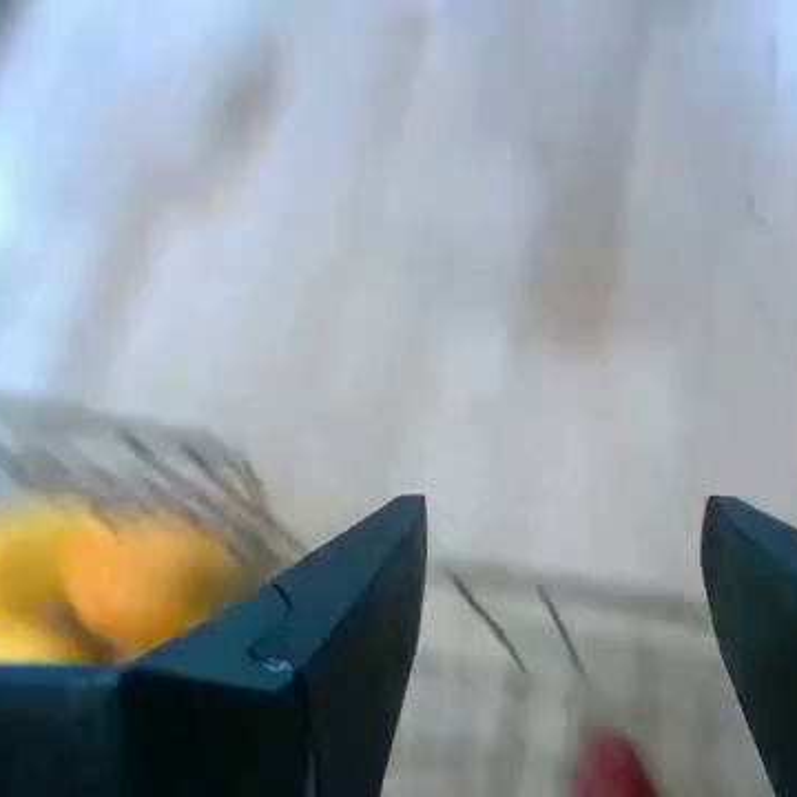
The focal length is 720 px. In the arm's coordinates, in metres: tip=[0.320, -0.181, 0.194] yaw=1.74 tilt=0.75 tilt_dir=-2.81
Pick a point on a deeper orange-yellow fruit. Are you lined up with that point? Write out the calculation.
Deeper orange-yellow fruit: pixel (153, 574)
Going straight down, the gripper lands at: (579, 637)
Offset right in the picture ≈ -0.172 m
Offset up in the picture ≈ 0.023 m
Picture right, in the arm's axes = (cos(yaw), sin(yaw)) = (cos(1.74), sin(1.74)) = (-0.168, 0.986)
Picture up, in the arm's axes = (-sin(yaw), cos(yaw)) = (-0.986, -0.168)
Move = offset right × picture right + offset up × picture up = -0.172 × (-0.168, 0.986) + 0.023 × (-0.986, -0.168) = (0.006, -0.173) m
Target = tip + move = (0.320, -0.181) + (0.006, -0.173) = (0.326, -0.354) m
Length of the move = √(0.006² + (-0.173)²) = 0.173 m
Lined up (within 0.02 m)? 0.173 ≥ 0.02, so no
